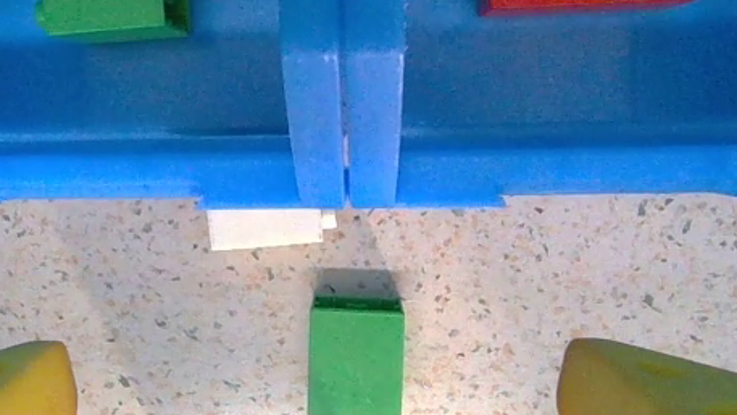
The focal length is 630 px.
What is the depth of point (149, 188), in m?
0.174
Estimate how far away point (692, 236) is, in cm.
21.5
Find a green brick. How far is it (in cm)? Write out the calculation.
Location: (357, 359)
Edge pixels: (308, 360), (403, 364)
Size in the image = √((403 − 308)² + (364 − 360)²) = 95 px
Real size ≈ 3.2 cm
Distance from the camera = focal length × real size / size in the image = 630 × 3.2 / 95 = 21.2 cm
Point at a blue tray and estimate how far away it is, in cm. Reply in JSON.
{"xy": [110, 173], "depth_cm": 17.3}
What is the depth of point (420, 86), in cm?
21.7
